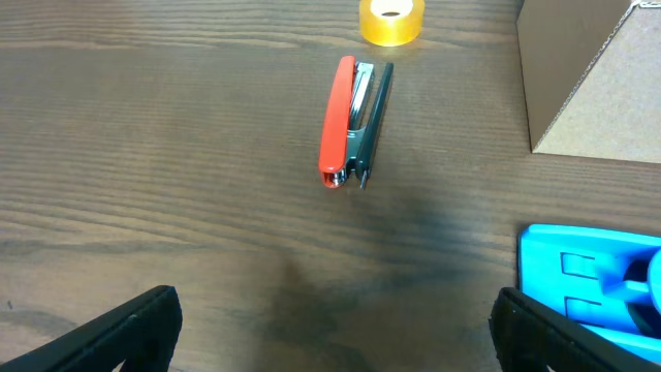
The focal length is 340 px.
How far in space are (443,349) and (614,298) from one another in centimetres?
8.1

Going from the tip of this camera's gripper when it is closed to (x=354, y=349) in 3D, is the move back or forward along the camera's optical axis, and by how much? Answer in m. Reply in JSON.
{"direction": "forward", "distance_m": 0.071}

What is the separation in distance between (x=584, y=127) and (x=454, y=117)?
7.4cm

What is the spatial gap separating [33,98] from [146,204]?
17.6cm

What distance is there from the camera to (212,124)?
25.1 cm

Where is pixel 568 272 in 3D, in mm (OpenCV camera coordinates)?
(115, 42, 163)

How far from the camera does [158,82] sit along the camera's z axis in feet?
0.926

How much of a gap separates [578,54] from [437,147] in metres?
0.087

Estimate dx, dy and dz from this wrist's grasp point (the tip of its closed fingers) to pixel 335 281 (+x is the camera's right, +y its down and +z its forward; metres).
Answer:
(0.002, 0.018, 0.089)

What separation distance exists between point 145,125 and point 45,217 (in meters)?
0.090

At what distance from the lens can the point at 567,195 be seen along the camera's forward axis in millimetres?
194

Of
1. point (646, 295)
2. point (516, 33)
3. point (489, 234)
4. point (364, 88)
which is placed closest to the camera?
point (646, 295)

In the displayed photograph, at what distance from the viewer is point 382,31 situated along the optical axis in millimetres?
266

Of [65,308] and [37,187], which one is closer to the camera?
[65,308]

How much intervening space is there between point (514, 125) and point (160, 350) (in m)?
0.230

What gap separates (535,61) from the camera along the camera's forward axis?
220 mm

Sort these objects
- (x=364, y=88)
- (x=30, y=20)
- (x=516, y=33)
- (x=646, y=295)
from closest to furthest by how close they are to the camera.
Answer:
(x=646, y=295) < (x=364, y=88) < (x=516, y=33) < (x=30, y=20)

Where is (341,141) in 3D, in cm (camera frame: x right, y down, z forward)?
(0.5, -2.7, 20.0)

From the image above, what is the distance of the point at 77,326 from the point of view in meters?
0.186

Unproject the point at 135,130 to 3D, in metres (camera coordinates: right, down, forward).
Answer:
(-0.152, -0.043, 0.257)

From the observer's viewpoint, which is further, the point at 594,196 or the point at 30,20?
the point at 30,20

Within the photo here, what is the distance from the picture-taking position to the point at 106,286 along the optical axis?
19.5cm

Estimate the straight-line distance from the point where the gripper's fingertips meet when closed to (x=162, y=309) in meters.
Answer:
0.046

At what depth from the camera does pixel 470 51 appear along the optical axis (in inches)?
10.32

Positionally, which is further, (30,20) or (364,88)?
(30,20)

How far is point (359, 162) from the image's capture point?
0.663 feet

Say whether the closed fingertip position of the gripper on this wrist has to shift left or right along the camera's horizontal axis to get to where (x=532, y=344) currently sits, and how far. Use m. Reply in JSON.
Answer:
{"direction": "right", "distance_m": 0.048}
